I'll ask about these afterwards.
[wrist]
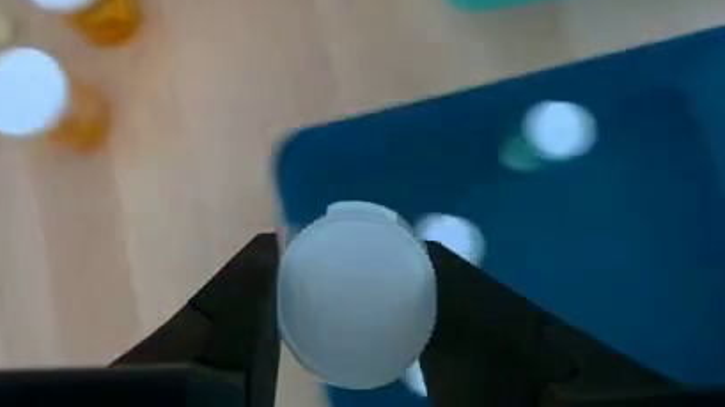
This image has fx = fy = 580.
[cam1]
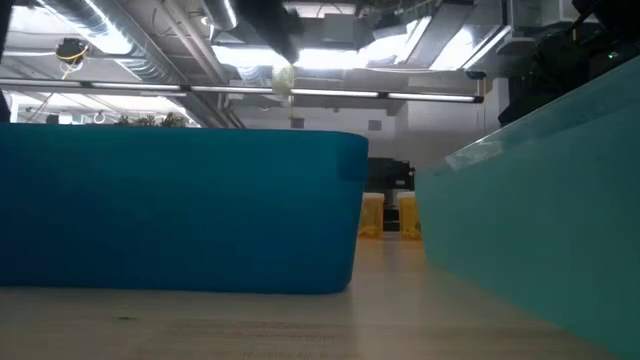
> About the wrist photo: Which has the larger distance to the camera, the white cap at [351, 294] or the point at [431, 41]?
the point at [431, 41]
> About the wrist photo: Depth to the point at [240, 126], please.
325 mm
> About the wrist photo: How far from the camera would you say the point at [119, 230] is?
315 mm
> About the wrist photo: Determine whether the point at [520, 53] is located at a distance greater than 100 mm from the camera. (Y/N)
Y
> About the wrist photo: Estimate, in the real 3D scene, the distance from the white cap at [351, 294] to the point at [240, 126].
255 mm
